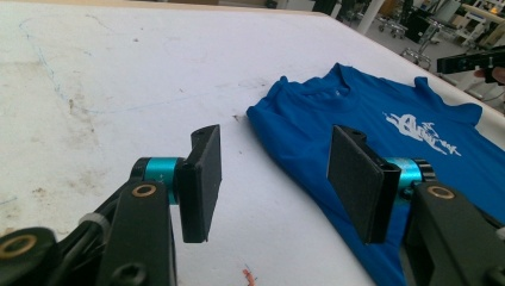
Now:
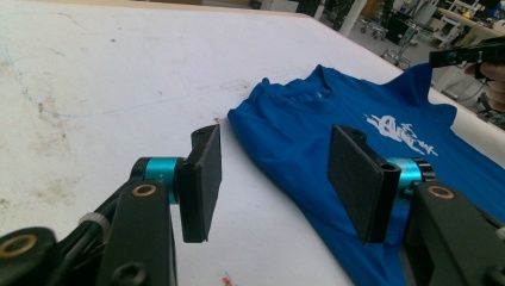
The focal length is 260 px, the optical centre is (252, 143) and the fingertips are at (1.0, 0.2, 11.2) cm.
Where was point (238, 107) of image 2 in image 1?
[257, 105]
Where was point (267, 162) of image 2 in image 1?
[286, 159]
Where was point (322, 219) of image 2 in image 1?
[340, 216]
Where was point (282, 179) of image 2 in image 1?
[301, 175]
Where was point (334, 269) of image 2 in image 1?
[351, 265]
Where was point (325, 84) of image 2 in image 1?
[343, 82]
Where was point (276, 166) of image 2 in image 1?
[295, 162]
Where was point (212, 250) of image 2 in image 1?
[233, 243]
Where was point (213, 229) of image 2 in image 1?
[233, 223]
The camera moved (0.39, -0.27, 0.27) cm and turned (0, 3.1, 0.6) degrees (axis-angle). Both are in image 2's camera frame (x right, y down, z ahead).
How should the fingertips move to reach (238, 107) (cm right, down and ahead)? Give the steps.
Same point in image 1: (257, 105)
Lens distortion: small
Without the rotation = (257, 105) rotated by (0, -3.1, -0.6) degrees = (243, 105)
Parallax in x = 243 - 238 = 5 px, too small to triangulate
Estimated depth ≈ 25.1 cm
Right of the camera = (x - centre x) * depth / focal length = (238 - 252) * 25.1 / 260 = -1.4 cm
Down from the camera = (y - centre y) * depth / focal length = (107 - 143) * 25.1 / 260 = -3.5 cm
From the fingertips = (right, down, depth) - fingertips = (-1.4, -3.5, 25.1) - (1.0, 0.2, 11.2) = (-2.4, -3.7, 13.9) cm
Between the fingers? no
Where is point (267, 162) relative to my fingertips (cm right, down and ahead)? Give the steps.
Same point in image 1: (286, 159)
Lens distortion: small
Without the rotation = (286, 159) rotated by (0, -3.1, -0.6) degrees = (272, 159)
Parallax in x = 272 - 267 = 5 px, too small to triangulate
Estimated depth ≈ 19.2 cm
Right of the camera = (x - centre x) * depth / focal length = (267 - 252) * 19.2 / 260 = 1.1 cm
Down from the camera = (y - centre y) * depth / focal length = (162 - 143) * 19.2 / 260 = 1.4 cm
From the fingertips = (right, down, depth) - fingertips = (1.1, 1.4, 19.2) - (1.0, 0.2, 11.2) = (0.1, 1.2, 8.0) cm
Between the fingers? no
